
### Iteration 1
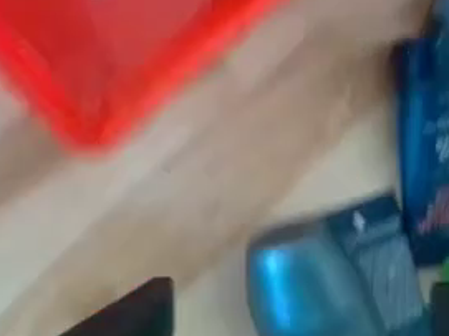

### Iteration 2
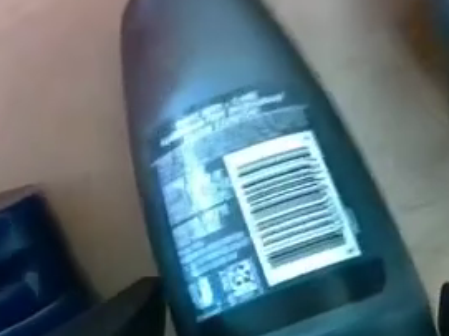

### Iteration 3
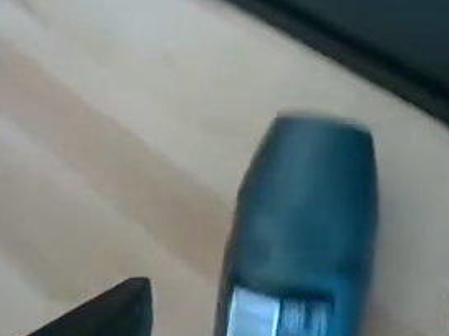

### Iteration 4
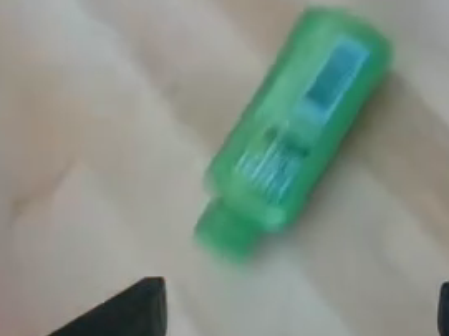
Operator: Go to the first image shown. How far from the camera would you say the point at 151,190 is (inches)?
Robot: 8.3 inches
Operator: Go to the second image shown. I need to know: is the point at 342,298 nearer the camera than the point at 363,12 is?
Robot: Yes
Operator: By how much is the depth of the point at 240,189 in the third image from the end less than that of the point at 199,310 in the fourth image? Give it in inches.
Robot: 5.1 inches
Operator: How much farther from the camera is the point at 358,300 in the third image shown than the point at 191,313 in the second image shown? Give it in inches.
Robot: 2.2 inches
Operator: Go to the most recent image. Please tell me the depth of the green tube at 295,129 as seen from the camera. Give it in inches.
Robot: 7.7 inches
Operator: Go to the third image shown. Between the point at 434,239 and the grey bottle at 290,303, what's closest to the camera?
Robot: The grey bottle at 290,303
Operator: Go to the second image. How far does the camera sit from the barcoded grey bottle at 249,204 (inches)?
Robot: 3.4 inches
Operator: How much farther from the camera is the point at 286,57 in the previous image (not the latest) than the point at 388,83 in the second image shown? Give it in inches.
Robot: 4.1 inches
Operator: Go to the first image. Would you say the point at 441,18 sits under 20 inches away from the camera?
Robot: Yes
